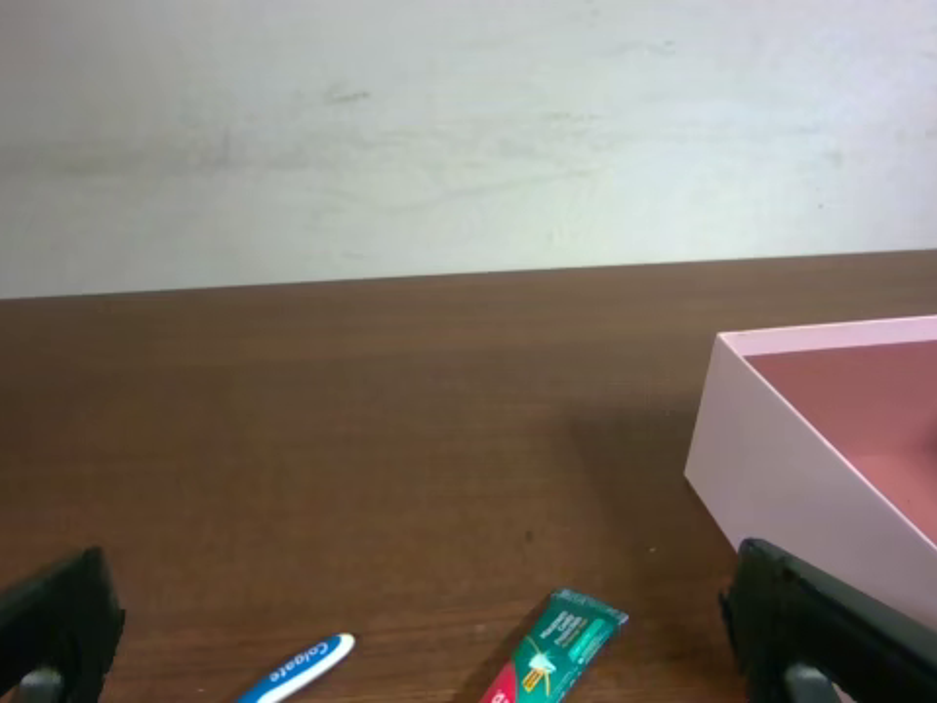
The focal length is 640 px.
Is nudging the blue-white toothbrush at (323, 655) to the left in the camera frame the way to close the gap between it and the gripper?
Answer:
no
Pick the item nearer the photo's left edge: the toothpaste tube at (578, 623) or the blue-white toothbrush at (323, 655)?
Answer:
the blue-white toothbrush
